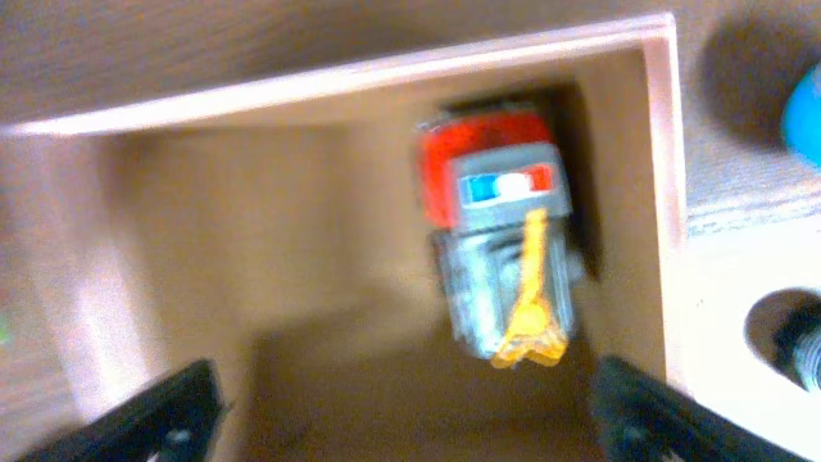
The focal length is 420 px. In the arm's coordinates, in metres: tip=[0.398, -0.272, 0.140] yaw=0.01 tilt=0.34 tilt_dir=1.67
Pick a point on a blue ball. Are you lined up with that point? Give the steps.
Blue ball: at (802, 113)
Where the gripper would land: (419, 262)
Offset right in the picture ~ 0.180 m
Offset up in the picture ~ 0.079 m
Picture right, in the arm's axes = (cos(yaw), sin(yaw)) = (cos(0.01), sin(0.01)) = (1.000, 0.010)
Picture up, in the arm's axes = (-sin(yaw), cos(yaw)) = (-0.010, 1.000)
Move = offset right * picture right + offset up * picture up = 0.180 * (1.000, 0.010) + 0.079 * (-0.010, 1.000) = (0.179, 0.081) m
New position = tip + move = (0.398, -0.272) + (0.179, 0.081) = (0.577, -0.191) m
Length of the move = sqrt(0.179**2 + 0.081**2) = 0.196 m
Lined up (within 0.02 m)? 0.196 >= 0.02, so no
